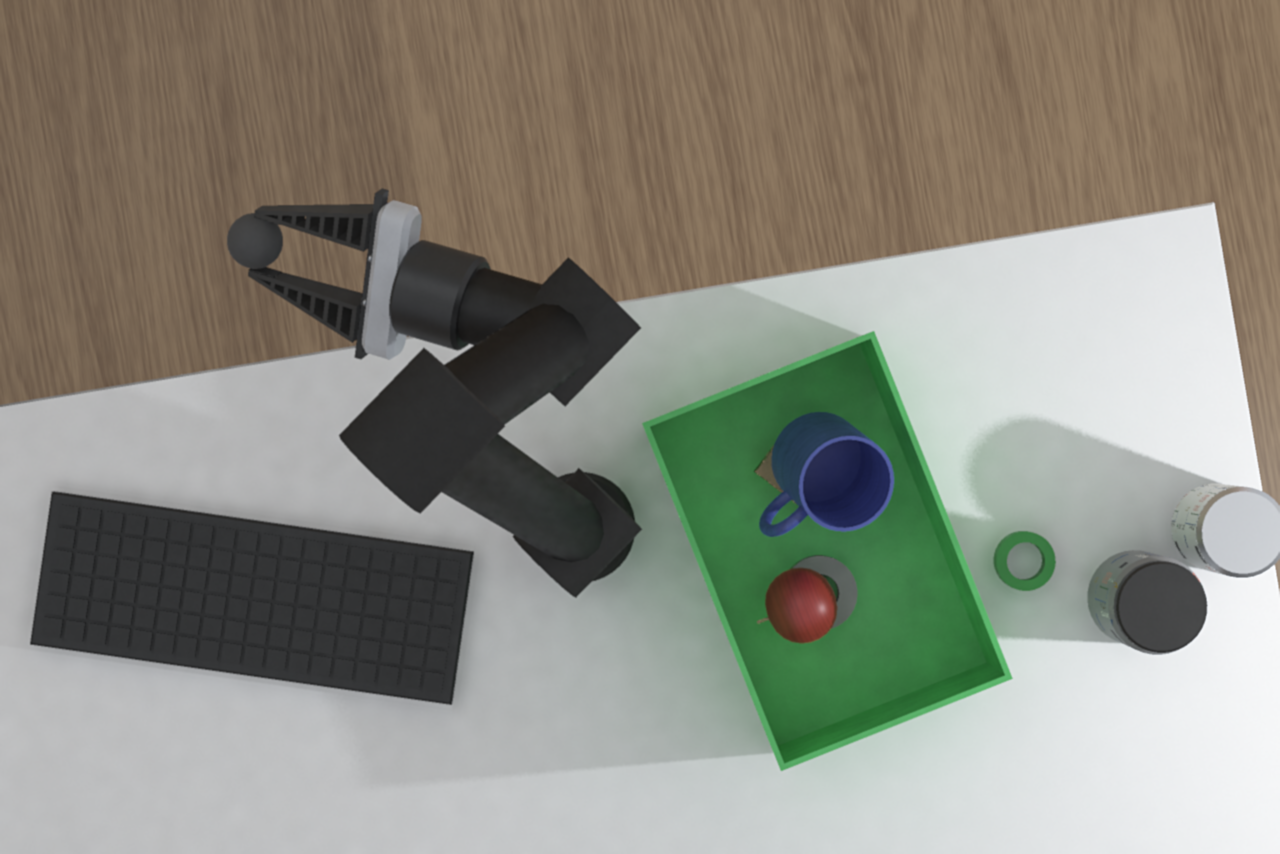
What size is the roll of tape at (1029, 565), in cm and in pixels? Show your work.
True size ~ 5.2 cm
Edges: (1003, 539), (1046, 582)
Size in the image = sqrt((1046 - 1003)**2 + (582 - 539)**2) = 61 px
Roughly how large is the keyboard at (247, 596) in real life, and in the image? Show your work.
True size ~ 35.7 cm
Edges: (41, 567), (462, 628)
Size in the image = sqrt((462 - 41)**2 + (628 - 567)**2) = 425 px
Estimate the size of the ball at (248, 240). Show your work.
True size ~ 3.8 cm
Edges: (229, 231), (279, 254)
Size in the image = sqrt((279 - 229)**2 + (254 - 231)**2) = 55 px
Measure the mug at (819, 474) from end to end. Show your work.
True size ~ 9.9 cm
Edges: (773, 474), (893, 474)
Size in the image = 893 - 773 = 120 px
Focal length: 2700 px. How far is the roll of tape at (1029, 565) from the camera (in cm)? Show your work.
Distance from the camera = focal length * true size / size in the image = 2700 * 5.2 / 61 = 230.2 cm
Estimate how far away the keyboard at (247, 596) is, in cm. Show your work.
Distance from the camera = focal length * true size / size in the image = 2700 * 35.7 / 425 = 226.8 cm
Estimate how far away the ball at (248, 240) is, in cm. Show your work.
Distance from the camera = focal length * true size / size in the image = 2700 * 3.8 / 55 = 186.5 cm
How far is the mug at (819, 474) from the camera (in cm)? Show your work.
Distance from the camera = focal length * true size / size in the image = 2700 * 9.9 / 120 = 222.8 cm
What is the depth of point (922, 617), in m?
2.281
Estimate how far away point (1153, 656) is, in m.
2.284
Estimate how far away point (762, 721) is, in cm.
216.4
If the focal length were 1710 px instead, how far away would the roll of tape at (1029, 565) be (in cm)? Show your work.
Distance from the camera = focal length * true size / size in the image = 1710 * 5.2 / 61 = 145.8 cm
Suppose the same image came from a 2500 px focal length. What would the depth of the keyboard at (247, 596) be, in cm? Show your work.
Distance from the camera = focal length * true size / size in the image = 2500 * 35.7 / 425 = 210.0 cm
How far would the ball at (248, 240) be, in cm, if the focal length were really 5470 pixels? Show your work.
Distance from the camera = focal length * true size / size in the image = 5470 * 3.8 / 55 = 377.9 cm
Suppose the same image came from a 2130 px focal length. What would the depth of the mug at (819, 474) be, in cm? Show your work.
Distance from the camera = focal length * true size / size in the image = 2130 * 9.9 / 120 = 175.7 cm
